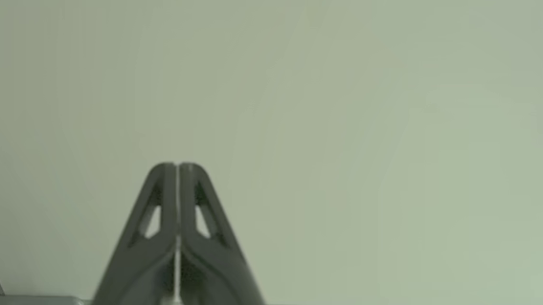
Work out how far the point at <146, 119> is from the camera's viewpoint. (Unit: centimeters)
63.4 cm
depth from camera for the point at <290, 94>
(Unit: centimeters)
63.3 cm
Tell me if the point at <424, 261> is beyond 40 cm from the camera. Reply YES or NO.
YES
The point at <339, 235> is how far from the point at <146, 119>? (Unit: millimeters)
363 mm
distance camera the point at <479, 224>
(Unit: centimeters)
78.1 cm
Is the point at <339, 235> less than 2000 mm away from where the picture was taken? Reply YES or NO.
YES
